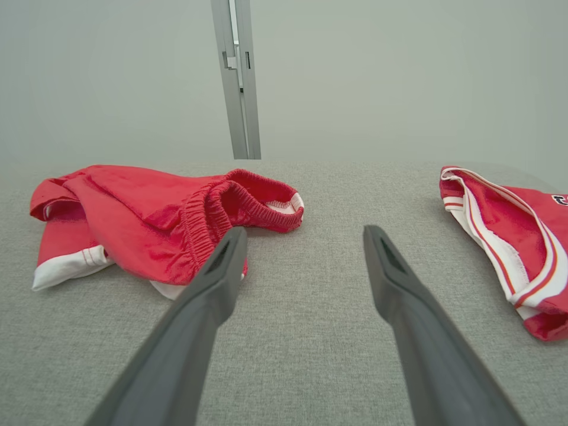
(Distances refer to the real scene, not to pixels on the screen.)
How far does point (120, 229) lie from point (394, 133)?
0.681 m

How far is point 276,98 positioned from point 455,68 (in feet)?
1.371

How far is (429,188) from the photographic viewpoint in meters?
0.372

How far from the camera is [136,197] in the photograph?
277mm

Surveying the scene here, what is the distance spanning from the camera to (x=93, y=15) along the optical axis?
64.6cm

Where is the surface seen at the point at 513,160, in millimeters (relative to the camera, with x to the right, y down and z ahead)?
(609, -139, 741)

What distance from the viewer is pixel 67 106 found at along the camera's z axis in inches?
30.26

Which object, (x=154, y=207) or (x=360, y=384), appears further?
(x=154, y=207)

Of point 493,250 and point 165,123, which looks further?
point 165,123

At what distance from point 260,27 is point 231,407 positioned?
699mm

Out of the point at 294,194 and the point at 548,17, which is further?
the point at 548,17

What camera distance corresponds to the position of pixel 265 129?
0.759m

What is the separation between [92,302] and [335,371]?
0.632ft

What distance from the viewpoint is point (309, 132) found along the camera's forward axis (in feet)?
2.468

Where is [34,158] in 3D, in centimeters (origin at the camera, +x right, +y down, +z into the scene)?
(-73.9, -16.1, 86.4)

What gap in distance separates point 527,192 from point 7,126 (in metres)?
1.186

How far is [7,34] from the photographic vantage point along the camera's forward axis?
2.226 ft

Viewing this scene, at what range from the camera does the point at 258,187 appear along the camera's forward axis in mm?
292

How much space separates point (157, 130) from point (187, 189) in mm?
589

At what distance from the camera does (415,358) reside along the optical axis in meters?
0.064

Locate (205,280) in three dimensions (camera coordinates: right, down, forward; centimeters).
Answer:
(-2.2, 1.9, 8.4)

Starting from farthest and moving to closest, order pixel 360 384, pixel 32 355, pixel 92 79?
pixel 92 79, pixel 32 355, pixel 360 384

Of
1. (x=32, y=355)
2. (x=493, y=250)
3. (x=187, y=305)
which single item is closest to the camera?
(x=187, y=305)
